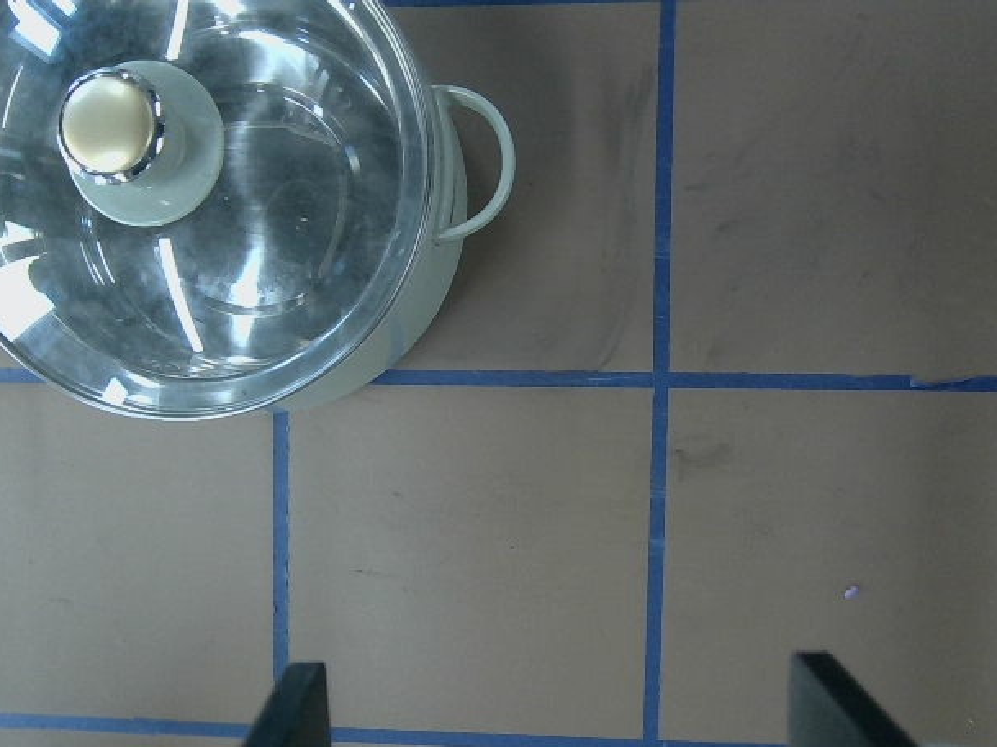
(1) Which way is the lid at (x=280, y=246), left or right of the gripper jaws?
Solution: The lid at (x=280, y=246)? left.
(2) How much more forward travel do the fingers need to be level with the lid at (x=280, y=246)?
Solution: Roughly 284 millimeters.
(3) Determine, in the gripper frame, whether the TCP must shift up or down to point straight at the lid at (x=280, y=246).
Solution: It's up in the gripper's frame.
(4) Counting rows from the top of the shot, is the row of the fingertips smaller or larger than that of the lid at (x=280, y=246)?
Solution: The row number is larger for the fingertips.
